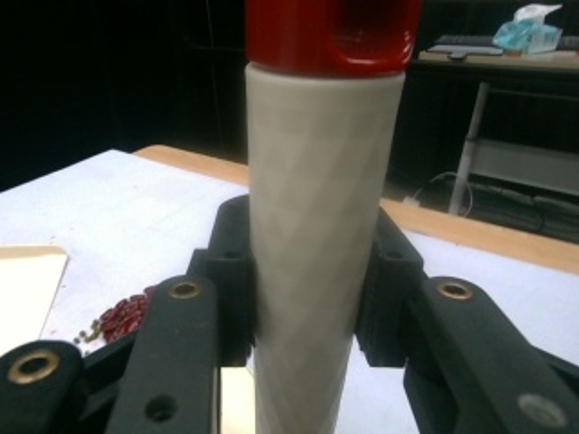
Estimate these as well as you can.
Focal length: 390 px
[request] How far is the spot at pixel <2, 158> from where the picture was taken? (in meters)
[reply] It's about 1.10 m away.
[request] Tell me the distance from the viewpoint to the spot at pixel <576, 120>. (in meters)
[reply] About 1.42 m.
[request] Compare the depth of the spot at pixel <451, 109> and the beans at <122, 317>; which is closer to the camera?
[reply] the beans at <122, 317>
